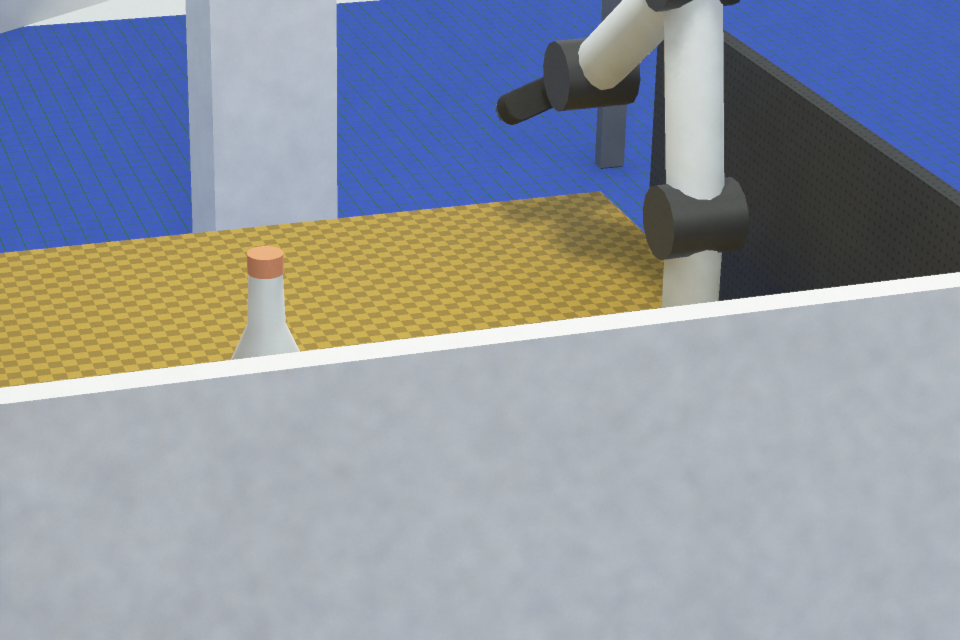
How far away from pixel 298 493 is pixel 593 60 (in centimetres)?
124.5

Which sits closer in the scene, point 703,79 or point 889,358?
point 889,358

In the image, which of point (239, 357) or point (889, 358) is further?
point (239, 357)

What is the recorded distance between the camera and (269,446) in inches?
50.93

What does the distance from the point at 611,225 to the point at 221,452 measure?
152.5 centimetres

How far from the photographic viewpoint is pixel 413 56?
6140mm

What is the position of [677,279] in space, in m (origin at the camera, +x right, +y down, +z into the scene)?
(0.204, -0.042, 2.371)

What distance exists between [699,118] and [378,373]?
1.08 meters

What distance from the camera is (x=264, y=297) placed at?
74.14 inches

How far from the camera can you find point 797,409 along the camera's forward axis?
1403 mm

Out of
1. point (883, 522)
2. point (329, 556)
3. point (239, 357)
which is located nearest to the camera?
point (329, 556)

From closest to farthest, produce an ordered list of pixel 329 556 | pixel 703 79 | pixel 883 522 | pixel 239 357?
1. pixel 329 556
2. pixel 883 522
3. pixel 239 357
4. pixel 703 79

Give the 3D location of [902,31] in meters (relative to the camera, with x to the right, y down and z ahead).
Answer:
(1.188, -0.811, 6.450)

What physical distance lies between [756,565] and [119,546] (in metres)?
0.41

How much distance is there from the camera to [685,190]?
233.4cm

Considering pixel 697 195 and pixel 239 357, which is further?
pixel 697 195

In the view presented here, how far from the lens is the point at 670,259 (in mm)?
2370

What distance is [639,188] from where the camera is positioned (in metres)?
5.27

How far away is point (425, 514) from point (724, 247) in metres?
1.07

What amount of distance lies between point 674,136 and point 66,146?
333.9 cm

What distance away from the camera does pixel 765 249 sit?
2.60 meters

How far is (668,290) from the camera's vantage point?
7.822 feet

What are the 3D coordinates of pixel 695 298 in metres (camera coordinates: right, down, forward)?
(0.223, -0.022, 2.374)
